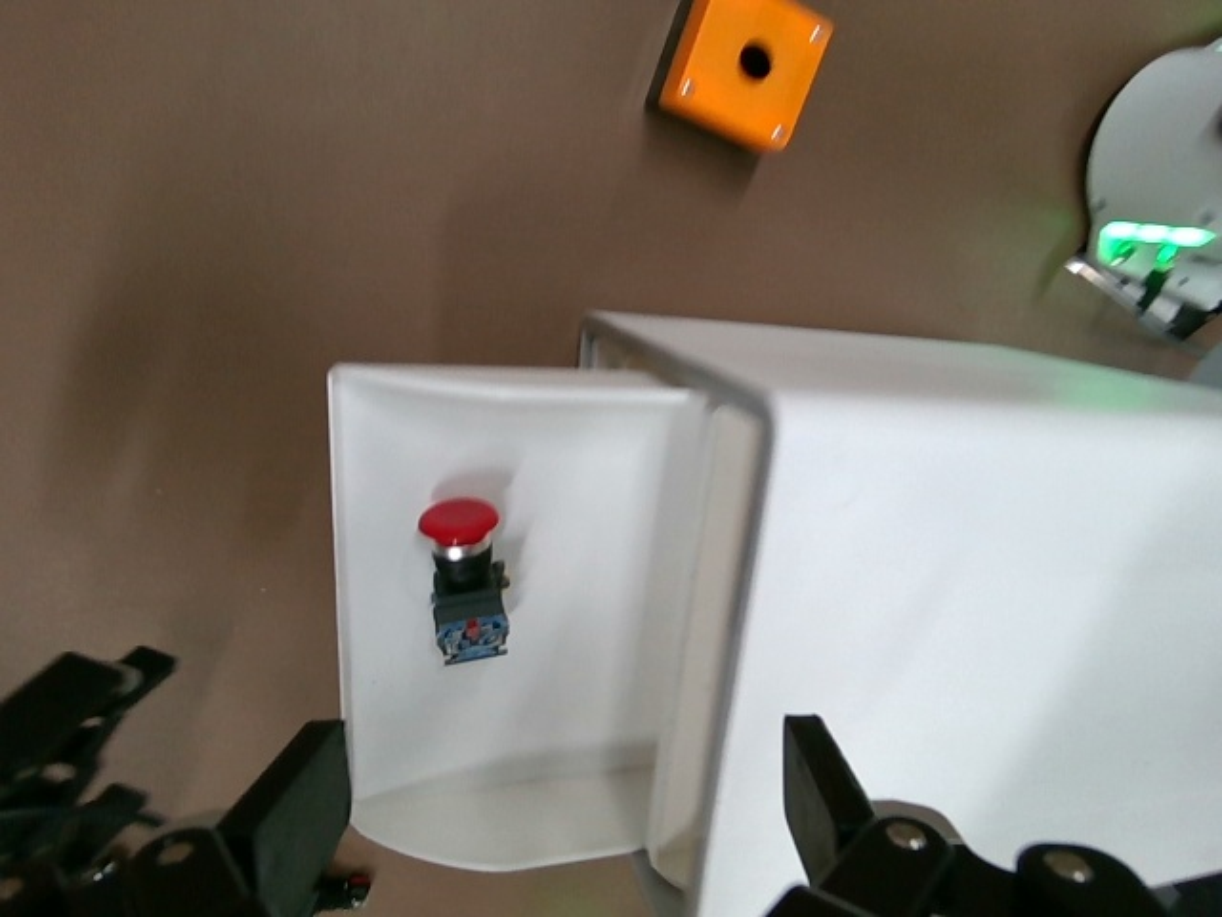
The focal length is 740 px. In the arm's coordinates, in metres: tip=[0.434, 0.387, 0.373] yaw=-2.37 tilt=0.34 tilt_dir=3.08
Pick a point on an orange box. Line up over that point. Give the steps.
Orange box: at (749, 56)
Spot straight below the gripper: (490, 452)
Offset right in the picture ≈ 0.176 m
Offset up in the picture ≈ 0.181 m
Picture right, in the arm's axes = (cos(yaw), sin(yaw)) = (cos(-2.37), sin(-2.37)) = (-0.717, -0.697)
Picture up, in the arm's axes = (-sin(yaw), cos(yaw)) = (0.697, -0.717)
Move = offset right * picture right + offset up * picture up = 0.176 * (-0.717, -0.697) + 0.181 * (0.697, -0.717) = (0.000, -0.252) m
New position = tip + move = (0.434, 0.387) + (0.000, -0.252) = (0.434, 0.135) m
Distance to move = sqrt(0.000^2 + (-0.252)^2) = 0.252 m
Already lined up (within 0.02 m)? 0.252 >= 0.02, so no
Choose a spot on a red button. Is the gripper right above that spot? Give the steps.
Red button: at (455, 524)
Spot straight below the gripper: (490, 452)
Offset right in the picture ≈ -0.019 m
Offset up in the picture ≈ -0.015 m
Picture right, in the arm's axes = (cos(yaw), sin(yaw)) = (cos(-2.37), sin(-2.37)) = (-0.717, -0.697)
Picture up, in the arm's axes = (-sin(yaw), cos(yaw)) = (0.697, -0.717)
Move = offset right * picture right + offset up * picture up = -0.019 * (-0.717, -0.697) + (-0.015) * (0.697, -0.717) = (0.003, 0.024) m
New position = tip + move = (0.434, 0.387) + (0.003, 0.024) = (0.437, 0.411) m
Distance to move = sqrt(0.003^2 + 0.024^2) = 0.024 m
Lined up (within 0.02 m)? 0.024 >= 0.02, so no
